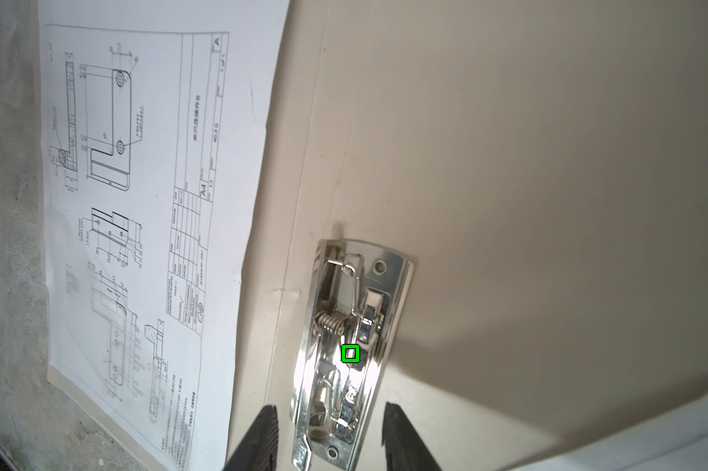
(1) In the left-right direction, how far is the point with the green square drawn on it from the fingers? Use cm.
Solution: right: 0.9
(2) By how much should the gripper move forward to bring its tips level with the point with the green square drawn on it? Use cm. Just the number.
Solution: 2.7
